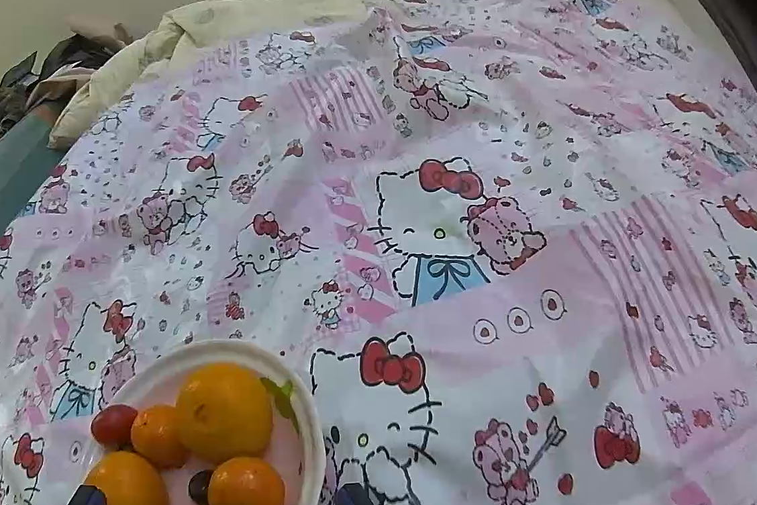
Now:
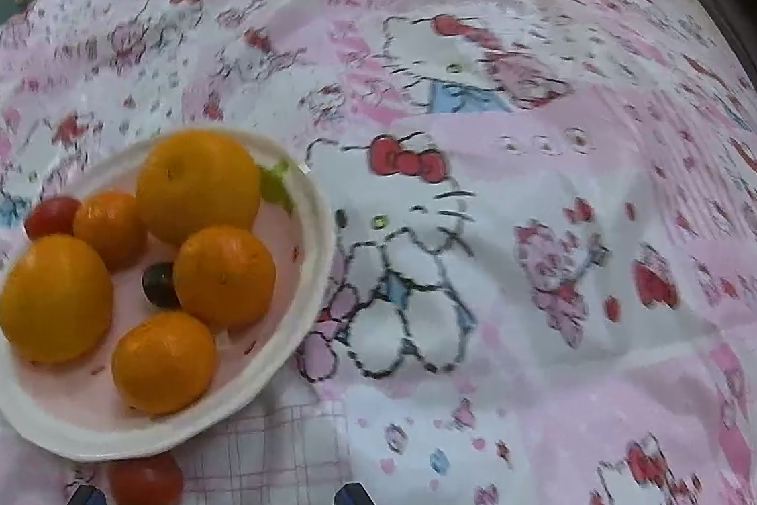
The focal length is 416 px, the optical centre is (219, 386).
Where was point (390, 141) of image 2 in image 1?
[379, 345]
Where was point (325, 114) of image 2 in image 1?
[325, 318]
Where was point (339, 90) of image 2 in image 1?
[337, 286]
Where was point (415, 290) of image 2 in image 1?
[386, 502]
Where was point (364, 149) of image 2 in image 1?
[357, 356]
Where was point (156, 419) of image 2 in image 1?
out of view
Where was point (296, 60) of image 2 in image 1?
[301, 244]
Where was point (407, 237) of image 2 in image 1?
[382, 455]
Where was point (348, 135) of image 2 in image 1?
[344, 342]
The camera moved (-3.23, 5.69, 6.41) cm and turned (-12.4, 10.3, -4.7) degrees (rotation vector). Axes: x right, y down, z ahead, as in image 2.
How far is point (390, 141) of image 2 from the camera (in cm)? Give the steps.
In image 1: (379, 345)
Lens distortion: too large to triangulate
Estimated depth ≈ 17.3 cm
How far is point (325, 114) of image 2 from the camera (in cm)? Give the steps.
In image 1: (325, 318)
Lens distortion: too large to triangulate
Estimated depth ≈ 19.6 cm
